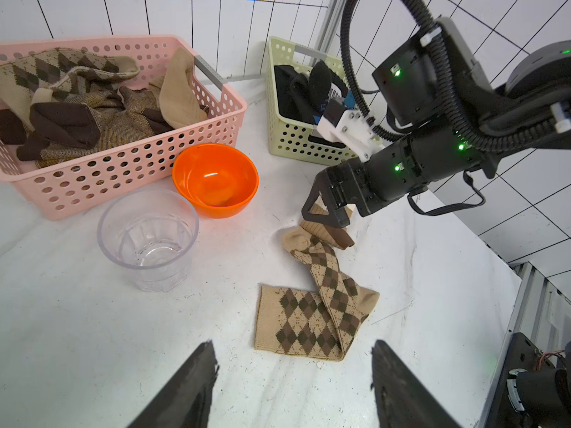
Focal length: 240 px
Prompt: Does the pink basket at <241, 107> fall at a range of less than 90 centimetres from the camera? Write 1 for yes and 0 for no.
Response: 1

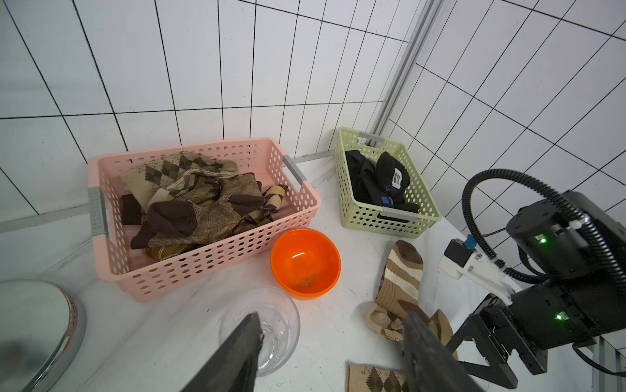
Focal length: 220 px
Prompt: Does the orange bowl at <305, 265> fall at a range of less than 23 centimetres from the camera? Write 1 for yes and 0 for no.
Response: 0

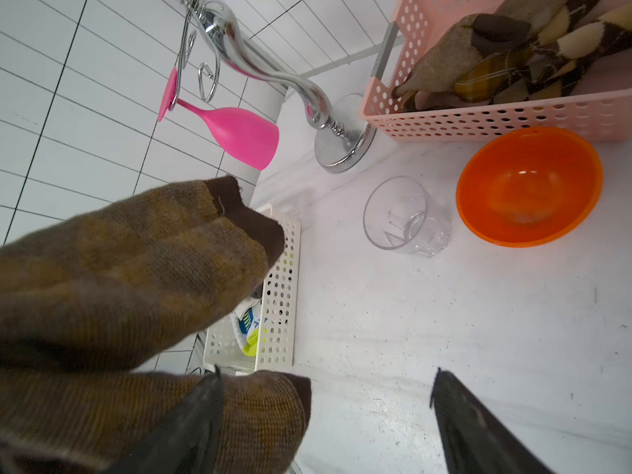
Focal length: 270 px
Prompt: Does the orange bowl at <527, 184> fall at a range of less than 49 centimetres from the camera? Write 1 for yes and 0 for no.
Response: 1

